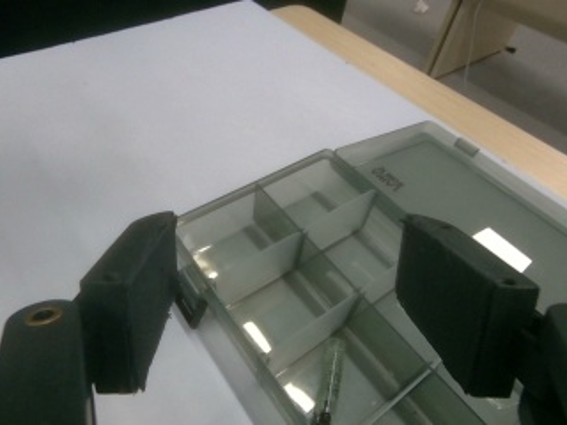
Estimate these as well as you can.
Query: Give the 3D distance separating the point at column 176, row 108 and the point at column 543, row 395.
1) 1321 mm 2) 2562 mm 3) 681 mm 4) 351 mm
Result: 4) 351 mm
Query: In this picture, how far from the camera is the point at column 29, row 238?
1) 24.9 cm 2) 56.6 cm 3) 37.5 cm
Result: 1) 24.9 cm
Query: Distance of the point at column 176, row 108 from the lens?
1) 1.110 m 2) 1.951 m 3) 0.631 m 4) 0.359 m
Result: 4) 0.359 m
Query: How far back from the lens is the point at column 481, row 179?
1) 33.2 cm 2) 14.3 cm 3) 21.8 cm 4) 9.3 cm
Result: 1) 33.2 cm
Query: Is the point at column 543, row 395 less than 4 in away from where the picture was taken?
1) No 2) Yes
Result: 2) Yes
